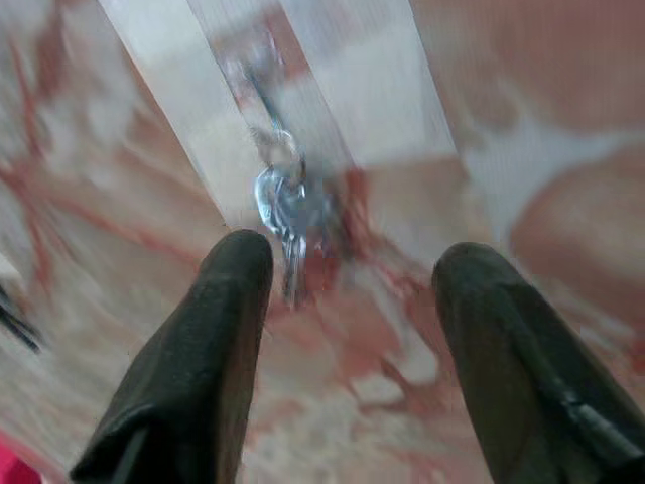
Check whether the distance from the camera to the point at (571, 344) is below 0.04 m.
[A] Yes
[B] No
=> B
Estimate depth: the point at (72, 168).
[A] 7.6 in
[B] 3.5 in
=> A
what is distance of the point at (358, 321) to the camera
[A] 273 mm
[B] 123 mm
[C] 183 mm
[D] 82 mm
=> C
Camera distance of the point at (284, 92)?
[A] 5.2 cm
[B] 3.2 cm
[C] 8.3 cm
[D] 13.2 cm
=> D
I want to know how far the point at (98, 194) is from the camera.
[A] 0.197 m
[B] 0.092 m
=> A
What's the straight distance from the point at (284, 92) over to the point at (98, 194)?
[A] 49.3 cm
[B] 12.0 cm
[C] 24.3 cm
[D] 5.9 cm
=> B
